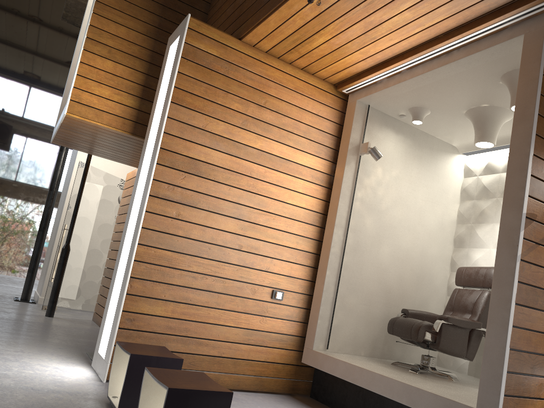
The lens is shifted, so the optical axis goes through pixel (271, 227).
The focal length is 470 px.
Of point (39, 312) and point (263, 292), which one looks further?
point (39, 312)

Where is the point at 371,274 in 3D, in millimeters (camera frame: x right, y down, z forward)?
(994, 468, 4697)

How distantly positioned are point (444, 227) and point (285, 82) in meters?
2.39

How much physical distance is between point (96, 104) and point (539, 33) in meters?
3.89

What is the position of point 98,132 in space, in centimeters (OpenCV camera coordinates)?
(-186, -102, 504)

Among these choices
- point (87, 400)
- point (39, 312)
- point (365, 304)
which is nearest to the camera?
point (87, 400)

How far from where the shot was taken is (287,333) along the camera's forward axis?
441 centimetres

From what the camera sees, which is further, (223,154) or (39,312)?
(39,312)

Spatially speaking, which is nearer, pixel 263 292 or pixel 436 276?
pixel 263 292

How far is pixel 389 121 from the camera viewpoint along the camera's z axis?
4.86 meters

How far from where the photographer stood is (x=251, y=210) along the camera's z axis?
425cm

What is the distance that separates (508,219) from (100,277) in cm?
670

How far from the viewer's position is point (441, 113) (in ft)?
15.0

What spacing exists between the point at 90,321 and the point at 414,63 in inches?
216

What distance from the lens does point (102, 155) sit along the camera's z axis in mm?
6117

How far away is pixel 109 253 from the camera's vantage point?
23.0ft

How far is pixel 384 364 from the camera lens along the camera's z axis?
425cm

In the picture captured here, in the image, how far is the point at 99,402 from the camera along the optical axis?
3.07 meters

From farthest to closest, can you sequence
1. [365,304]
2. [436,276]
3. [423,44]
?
1. [436,276]
2. [365,304]
3. [423,44]

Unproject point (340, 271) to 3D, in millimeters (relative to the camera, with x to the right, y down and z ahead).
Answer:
(656, 416, 4484)

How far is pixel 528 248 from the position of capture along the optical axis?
9.48 feet

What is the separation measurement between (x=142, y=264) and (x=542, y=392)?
2932mm

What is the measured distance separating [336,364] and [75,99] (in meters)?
3.53
